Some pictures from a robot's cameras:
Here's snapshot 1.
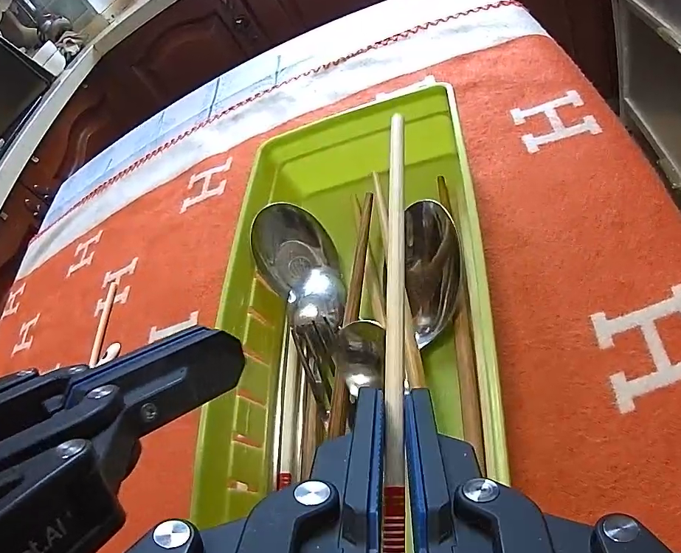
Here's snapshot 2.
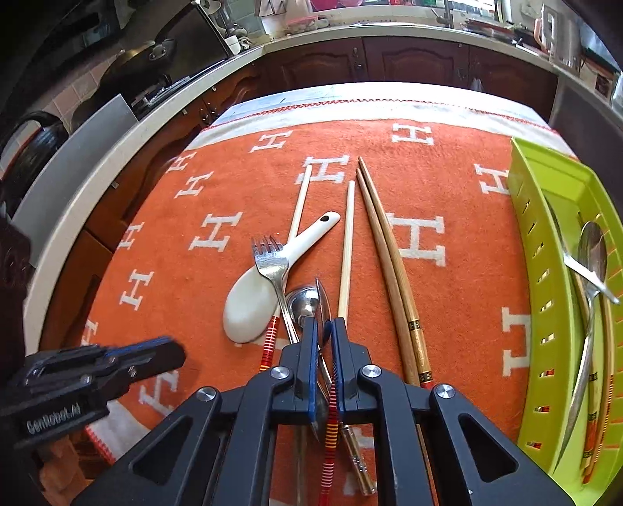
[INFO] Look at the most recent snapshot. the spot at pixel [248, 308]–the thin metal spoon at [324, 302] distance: 5cm.
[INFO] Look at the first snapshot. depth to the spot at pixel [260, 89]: 42cm.
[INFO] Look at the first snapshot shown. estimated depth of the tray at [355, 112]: 24cm.
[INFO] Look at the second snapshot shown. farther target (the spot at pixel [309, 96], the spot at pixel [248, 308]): The spot at pixel [309, 96].
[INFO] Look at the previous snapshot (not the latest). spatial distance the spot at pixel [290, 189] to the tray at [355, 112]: 6cm.
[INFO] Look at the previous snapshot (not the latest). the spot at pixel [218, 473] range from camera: 17cm.
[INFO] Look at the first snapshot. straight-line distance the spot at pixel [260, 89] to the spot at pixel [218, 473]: 37cm.
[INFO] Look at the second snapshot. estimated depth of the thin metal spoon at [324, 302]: 15cm.
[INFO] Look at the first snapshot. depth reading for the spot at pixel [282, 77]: 42cm.
